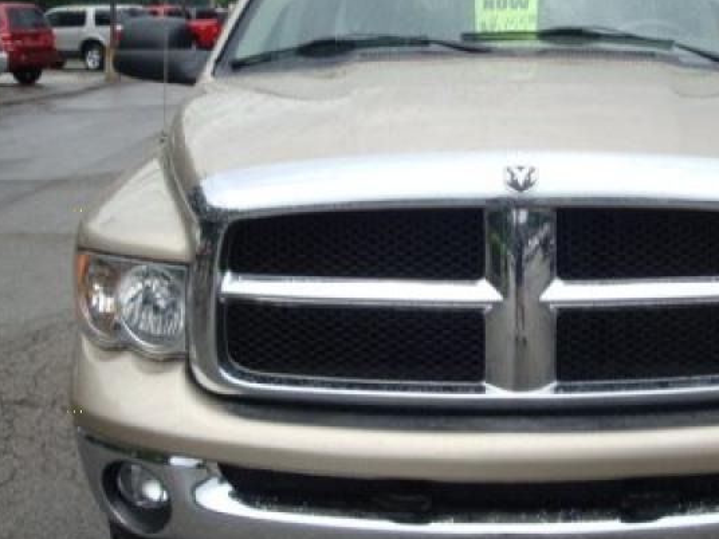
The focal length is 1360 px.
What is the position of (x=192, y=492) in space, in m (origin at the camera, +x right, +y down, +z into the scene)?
(-0.33, 0.44, 2.76)

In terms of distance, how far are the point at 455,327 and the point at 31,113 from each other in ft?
76.0

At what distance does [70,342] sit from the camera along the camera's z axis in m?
7.02

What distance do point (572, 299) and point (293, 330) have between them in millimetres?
571

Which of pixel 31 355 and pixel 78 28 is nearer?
pixel 31 355

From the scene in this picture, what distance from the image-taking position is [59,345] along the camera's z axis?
695cm

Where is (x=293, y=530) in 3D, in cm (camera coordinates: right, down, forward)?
(-13, 51, 268)

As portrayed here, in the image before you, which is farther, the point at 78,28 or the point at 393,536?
the point at 78,28

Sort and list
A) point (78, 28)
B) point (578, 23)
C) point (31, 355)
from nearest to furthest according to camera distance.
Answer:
1. point (578, 23)
2. point (31, 355)
3. point (78, 28)

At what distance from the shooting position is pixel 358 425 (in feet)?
8.86

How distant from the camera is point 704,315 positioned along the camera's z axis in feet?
8.96

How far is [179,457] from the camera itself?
9.05 ft

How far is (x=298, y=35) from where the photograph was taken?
4235 mm

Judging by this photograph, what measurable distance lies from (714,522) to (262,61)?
2.14 metres

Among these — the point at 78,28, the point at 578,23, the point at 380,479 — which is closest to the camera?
the point at 380,479

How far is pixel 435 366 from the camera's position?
108 inches

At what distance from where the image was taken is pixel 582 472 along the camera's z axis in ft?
8.48

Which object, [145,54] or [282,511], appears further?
[145,54]

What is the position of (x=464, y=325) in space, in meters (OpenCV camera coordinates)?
(0.21, 0.11, 2.71)

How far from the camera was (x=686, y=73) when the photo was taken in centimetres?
370

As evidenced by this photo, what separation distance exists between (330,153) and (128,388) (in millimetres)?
639

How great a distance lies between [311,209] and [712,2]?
2.10 metres

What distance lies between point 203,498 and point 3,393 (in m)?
3.51
